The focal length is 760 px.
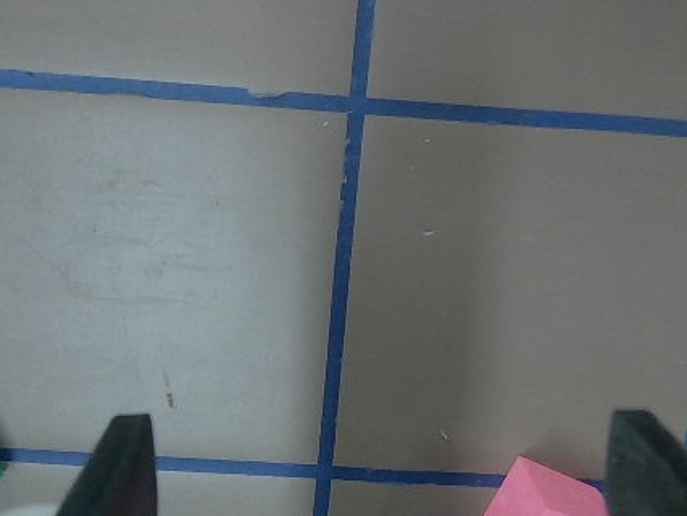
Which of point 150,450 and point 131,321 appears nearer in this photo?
point 150,450

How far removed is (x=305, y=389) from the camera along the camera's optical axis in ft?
1.56

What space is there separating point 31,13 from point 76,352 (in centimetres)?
20.1

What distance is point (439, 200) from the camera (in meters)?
0.45

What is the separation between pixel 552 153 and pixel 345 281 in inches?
5.67

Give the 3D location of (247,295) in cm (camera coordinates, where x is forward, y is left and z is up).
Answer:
(46.0, 5.9, -2.3)

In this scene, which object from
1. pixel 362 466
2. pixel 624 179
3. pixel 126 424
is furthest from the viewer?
pixel 362 466

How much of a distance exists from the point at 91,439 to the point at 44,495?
52 mm

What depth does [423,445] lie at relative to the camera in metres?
0.49

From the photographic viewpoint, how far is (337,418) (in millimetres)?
482

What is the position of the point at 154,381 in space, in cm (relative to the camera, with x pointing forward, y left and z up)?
(47.0, 11.8, -7.7)

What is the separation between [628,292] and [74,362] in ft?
1.13

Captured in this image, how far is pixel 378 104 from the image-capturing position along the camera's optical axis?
436mm

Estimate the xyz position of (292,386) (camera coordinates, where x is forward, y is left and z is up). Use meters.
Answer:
(0.475, 0.032, -0.081)

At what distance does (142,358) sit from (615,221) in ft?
0.99

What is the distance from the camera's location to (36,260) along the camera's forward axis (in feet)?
1.47

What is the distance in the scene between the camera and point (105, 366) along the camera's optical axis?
0.47 metres

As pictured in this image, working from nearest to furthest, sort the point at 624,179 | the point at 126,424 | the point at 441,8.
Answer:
1. the point at 126,424
2. the point at 441,8
3. the point at 624,179

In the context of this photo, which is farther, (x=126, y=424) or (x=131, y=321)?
(x=131, y=321)

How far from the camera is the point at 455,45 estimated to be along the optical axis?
430 mm

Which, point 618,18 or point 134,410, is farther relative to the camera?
point 134,410

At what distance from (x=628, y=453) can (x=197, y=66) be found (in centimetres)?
35.0

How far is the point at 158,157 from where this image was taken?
17.21 inches
